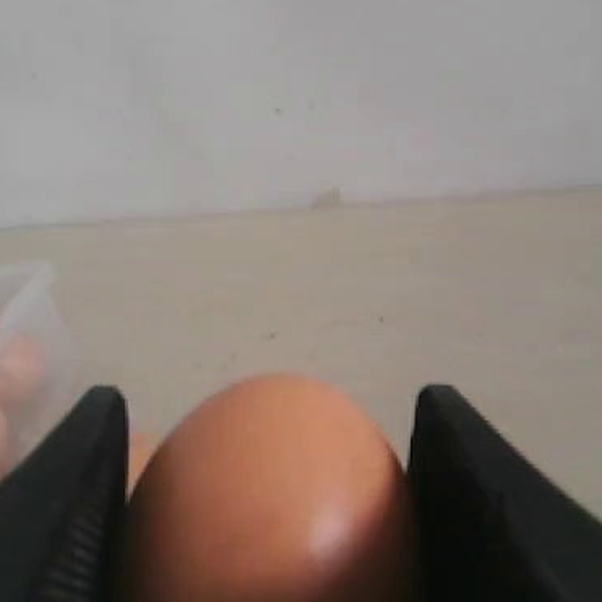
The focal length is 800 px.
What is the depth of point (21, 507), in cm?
8.3
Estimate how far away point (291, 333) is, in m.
0.38
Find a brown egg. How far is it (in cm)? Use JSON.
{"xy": [270, 531], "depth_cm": 9.3}
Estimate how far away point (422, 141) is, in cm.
43.4
